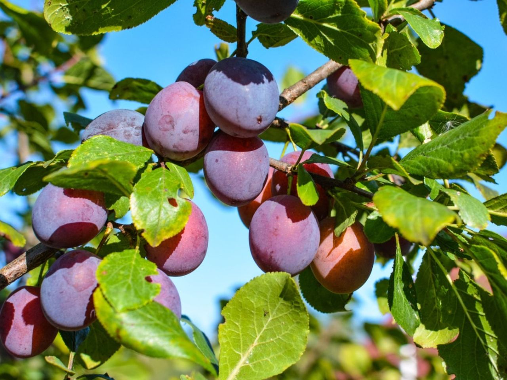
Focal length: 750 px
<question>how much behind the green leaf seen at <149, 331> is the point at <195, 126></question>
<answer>approximately 7.5 cm</answer>
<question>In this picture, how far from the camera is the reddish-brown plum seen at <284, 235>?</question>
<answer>approximately 44.1 cm</answer>
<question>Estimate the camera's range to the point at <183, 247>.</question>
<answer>approximately 43.1 cm</answer>
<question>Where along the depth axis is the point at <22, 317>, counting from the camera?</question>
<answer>approximately 44.8 cm</answer>
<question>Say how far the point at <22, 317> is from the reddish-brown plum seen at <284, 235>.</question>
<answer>approximately 16.4 cm</answer>
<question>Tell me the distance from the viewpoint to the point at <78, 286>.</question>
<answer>approximately 40.4 cm</answer>
